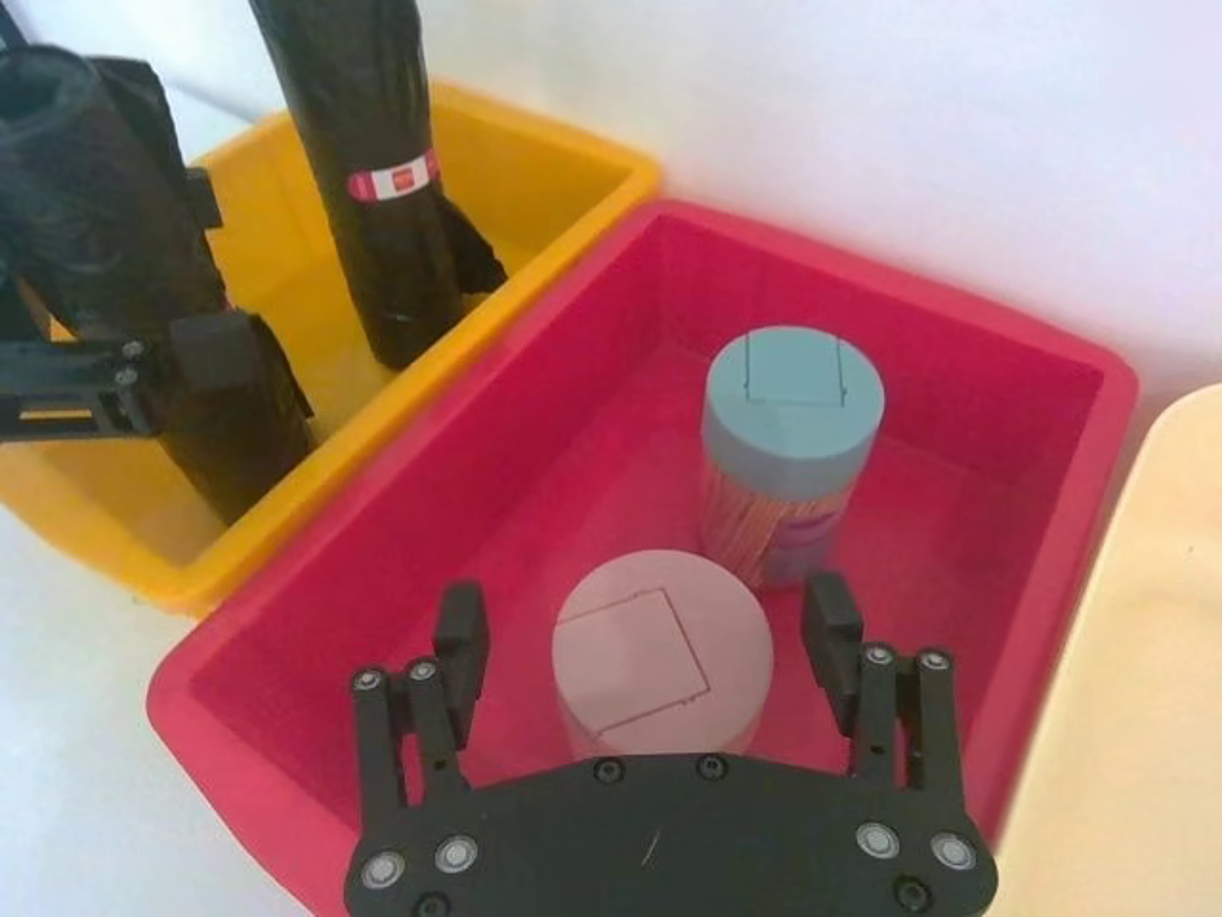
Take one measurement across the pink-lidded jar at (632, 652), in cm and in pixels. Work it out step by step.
True span ~ 4.8 cm
Endpoints: (552, 652), (772, 652)
Span in the image = 772 - 552 = 220 px
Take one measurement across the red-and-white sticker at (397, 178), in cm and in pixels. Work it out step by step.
True span ~ 3.2 cm
Endpoints: (350, 193), (438, 166)
Span in the image = sqrt((438 - 350)**2 + (193 - 166)**2) = 92 px
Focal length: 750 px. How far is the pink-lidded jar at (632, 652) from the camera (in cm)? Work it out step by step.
Depth = focal length * true span / span in the image = 750 * 4.8 / 220 = 16.4 cm
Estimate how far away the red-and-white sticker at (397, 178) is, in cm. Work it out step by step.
Depth = focal length * true span / span in the image = 750 * 3.2 / 92 = 26.1 cm
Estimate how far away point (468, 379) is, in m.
0.235
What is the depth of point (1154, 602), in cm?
24.8
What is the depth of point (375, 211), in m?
0.264
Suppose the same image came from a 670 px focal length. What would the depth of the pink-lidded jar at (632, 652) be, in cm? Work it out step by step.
Depth = focal length * true span / span in the image = 670 * 4.8 / 220 = 14.6 cm
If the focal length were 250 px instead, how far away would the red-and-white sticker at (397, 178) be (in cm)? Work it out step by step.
Depth = focal length * true span / span in the image = 250 * 3.2 / 92 = 8.7 cm
